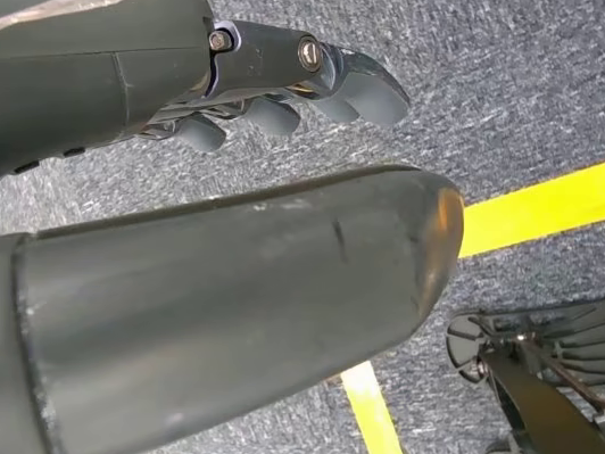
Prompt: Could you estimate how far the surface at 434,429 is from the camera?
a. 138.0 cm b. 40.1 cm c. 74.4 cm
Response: c.

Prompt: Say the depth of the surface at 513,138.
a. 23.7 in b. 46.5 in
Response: a.

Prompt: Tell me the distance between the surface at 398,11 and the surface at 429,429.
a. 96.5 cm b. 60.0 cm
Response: b.

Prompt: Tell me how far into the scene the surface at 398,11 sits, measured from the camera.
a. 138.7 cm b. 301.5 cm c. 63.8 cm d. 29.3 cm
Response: c.

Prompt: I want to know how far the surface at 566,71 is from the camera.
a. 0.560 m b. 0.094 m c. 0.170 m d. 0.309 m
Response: a.

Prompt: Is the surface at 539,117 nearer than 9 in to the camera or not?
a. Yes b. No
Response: b.

